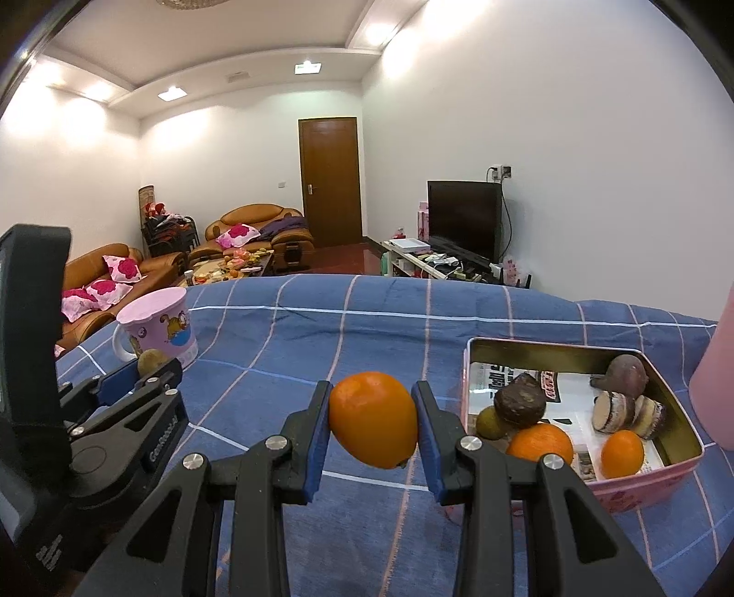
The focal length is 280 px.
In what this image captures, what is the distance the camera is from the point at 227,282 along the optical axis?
1.284 feet

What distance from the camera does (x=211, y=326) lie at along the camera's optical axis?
1.170 feet

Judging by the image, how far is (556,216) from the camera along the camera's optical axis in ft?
3.59

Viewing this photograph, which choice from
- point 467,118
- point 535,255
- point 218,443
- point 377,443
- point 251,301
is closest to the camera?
point 377,443

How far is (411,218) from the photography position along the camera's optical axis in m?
2.76

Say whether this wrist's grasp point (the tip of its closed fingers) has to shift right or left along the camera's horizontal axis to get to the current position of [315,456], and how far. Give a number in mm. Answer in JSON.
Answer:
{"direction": "left", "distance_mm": 17}

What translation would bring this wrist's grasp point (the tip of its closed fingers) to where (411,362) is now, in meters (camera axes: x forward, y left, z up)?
(0.148, -0.041, -0.010)

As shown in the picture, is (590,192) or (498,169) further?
(498,169)

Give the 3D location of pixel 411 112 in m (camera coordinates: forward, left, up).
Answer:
(2.243, -0.415, 2.013)

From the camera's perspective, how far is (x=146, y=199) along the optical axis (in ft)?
10.14

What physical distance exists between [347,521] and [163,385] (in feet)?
0.45

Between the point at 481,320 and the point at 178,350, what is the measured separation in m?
0.35

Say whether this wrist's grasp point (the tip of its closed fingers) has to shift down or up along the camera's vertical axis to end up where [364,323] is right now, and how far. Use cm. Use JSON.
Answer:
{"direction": "up", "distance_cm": 2.9}

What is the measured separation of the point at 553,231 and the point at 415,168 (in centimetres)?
171.3

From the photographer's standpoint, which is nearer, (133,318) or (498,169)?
(133,318)

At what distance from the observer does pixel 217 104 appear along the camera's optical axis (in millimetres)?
2924

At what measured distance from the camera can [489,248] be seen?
146.2 centimetres

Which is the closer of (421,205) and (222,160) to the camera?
(421,205)

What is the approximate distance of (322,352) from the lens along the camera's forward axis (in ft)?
0.98

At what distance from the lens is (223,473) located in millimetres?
63

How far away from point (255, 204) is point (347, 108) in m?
2.09

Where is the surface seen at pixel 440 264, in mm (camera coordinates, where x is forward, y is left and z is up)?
(1716, -447, 323)

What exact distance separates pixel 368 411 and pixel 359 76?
4.89m

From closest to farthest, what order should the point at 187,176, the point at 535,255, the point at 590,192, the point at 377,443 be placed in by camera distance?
the point at 377,443 → the point at 590,192 → the point at 535,255 → the point at 187,176

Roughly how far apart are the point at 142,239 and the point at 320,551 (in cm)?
479.1

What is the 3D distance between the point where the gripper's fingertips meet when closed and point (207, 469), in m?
0.08

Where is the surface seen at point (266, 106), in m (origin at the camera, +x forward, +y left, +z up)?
(3.186, 1.562, 3.177)
